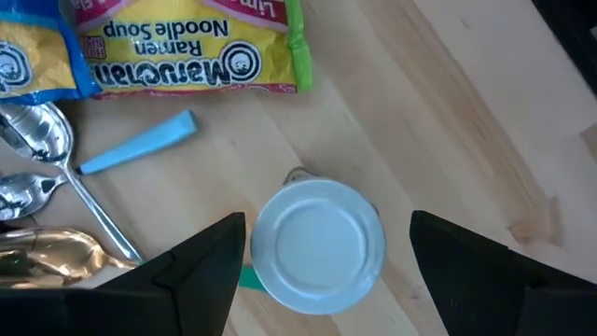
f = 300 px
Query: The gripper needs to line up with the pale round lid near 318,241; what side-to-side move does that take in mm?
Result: left by 4 mm
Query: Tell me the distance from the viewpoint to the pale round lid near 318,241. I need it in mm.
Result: 97 mm
